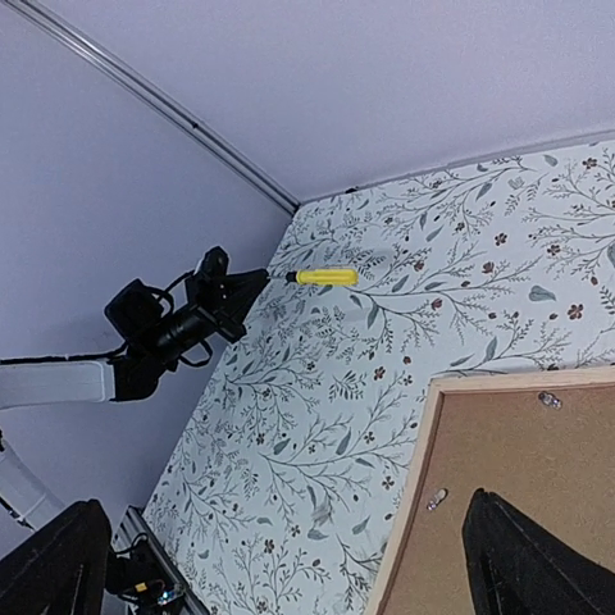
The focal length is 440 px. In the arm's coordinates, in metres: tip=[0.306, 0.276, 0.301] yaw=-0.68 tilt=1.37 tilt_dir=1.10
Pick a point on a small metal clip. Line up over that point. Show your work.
Small metal clip: at (440, 493)
Spot straight below the gripper: (569, 578)
Gap right in the picture ≈ -0.086 m
Gap up in the picture ≈ 0.111 m
Picture right, in the arm's axes = (cos(yaw), sin(yaw)) = (cos(-0.68), sin(-0.68)) = (0.778, -0.629)
Picture up, in the arm's axes = (-sin(yaw), cos(yaw)) = (0.629, 0.778)
Move = gap right * picture right + gap up * picture up = -0.086 * (0.778, -0.629) + 0.111 * (0.629, 0.778) = (0.003, 0.140) m
Target = tip + move = (0.306, 0.276) + (0.003, 0.140) = (0.309, 0.416) m
Length of the move = sqrt(0.003^2 + 0.140^2) = 0.140 m
Lined up to begin with (within 0.02 m)? 0.140 >= 0.02, so no
